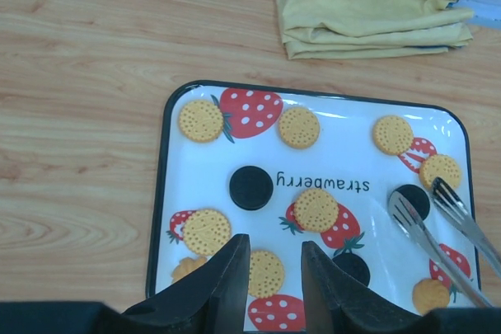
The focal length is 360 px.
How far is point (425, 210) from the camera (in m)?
0.41
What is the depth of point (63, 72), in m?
0.38
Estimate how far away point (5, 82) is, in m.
0.37
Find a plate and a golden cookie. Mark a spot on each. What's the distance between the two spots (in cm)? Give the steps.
Plate: pixel (166, 165), depth ~ 37.4 cm
Golden cookie: pixel (268, 273), depth ~ 36.6 cm
Gap in the image plane ~ 15.5 cm
Depth gap = 37.4 - 36.6 = 0.8 cm
Total distance = sqrt(gap in the image plane**2 + depth gap**2) = sqrt(15.5**2 + 0.8**2) = 15.5 cm
